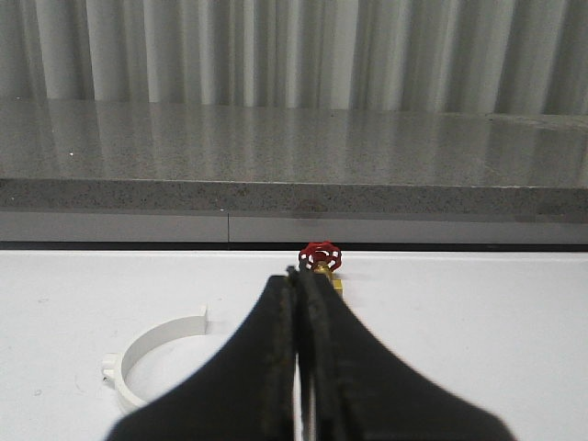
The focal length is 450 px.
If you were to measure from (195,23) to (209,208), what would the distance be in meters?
0.662

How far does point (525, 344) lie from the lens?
0.434 meters

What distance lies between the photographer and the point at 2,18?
109.1 centimetres

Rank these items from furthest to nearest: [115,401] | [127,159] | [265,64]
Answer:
[265,64], [127,159], [115,401]

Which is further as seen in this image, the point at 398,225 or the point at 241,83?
the point at 241,83

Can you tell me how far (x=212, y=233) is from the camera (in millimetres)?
598

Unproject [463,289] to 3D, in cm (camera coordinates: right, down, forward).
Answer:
(19.5, 10.4, 52.3)

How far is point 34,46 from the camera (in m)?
1.134

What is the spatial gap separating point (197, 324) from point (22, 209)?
306 mm

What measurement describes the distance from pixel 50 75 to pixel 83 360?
0.940 m

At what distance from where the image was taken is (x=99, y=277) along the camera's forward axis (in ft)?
1.728

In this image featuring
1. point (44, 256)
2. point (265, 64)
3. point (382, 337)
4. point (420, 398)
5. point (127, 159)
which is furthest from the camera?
point (265, 64)

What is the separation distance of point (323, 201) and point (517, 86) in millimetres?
852

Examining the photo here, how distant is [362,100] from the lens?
3.792 ft

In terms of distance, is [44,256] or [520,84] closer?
[44,256]

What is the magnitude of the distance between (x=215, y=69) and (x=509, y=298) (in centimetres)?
84.3

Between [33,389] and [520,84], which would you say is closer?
[33,389]

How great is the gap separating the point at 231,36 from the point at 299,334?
107.9 cm

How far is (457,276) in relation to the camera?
1.809 ft

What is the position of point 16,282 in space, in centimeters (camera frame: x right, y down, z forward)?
(-31.3, 9.3, 51.1)

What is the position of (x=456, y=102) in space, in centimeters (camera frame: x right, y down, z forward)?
(41.8, -25.3, 117.4)

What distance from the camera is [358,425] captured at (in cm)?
5.9

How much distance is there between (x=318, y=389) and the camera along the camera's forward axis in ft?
0.252
